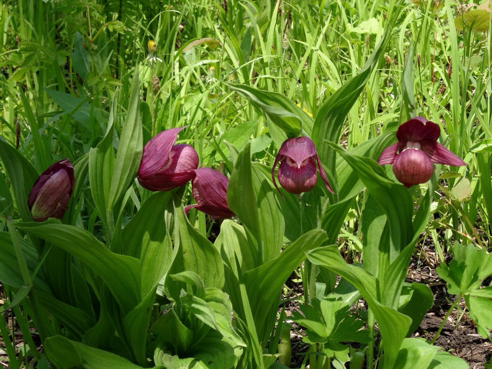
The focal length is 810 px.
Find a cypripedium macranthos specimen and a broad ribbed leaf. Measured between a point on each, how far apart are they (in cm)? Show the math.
Cypripedium macranthos specimen: pixel (417, 152), depth ≈ 80.1 cm
Broad ribbed leaf: pixel (102, 166), depth ≈ 85.2 cm
Offset across the image ≈ 31.9 cm
Depth offset = 85.2 - 80.1 = 5.1 cm
Straight-line distance = √(offset across the image² + depth offset²) = √(31.9² + 5.1²) = 32.3 cm
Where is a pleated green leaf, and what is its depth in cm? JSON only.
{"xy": [94, 258], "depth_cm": 82.3}
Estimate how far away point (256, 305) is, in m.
0.929
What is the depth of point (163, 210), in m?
0.880
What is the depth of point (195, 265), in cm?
89.6
